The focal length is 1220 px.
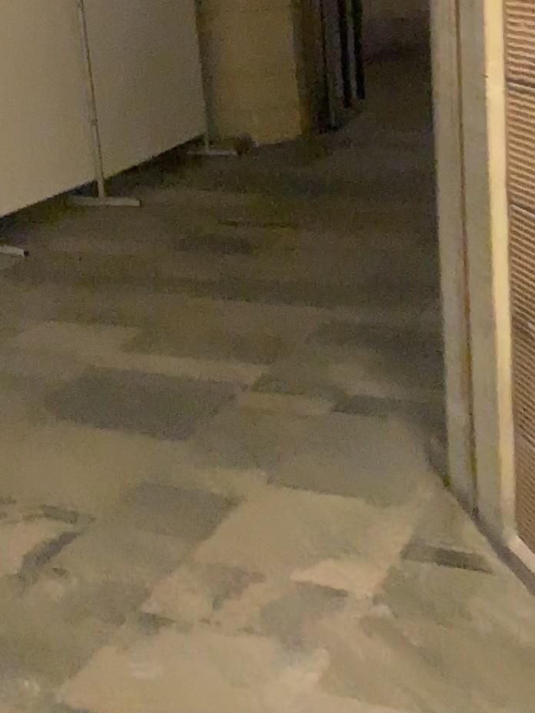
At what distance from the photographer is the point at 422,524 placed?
296cm

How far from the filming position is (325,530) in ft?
9.76

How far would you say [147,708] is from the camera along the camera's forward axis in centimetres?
239

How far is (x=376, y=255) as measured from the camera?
196 inches

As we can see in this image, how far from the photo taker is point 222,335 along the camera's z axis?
4.27 meters

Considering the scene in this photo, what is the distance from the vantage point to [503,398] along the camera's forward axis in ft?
8.83

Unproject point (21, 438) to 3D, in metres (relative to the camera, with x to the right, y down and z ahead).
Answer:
(-0.72, 0.24, 3.58)

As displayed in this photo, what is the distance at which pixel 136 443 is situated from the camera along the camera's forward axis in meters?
3.49

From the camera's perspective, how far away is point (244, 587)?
9.07 feet

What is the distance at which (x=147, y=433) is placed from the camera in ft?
11.7
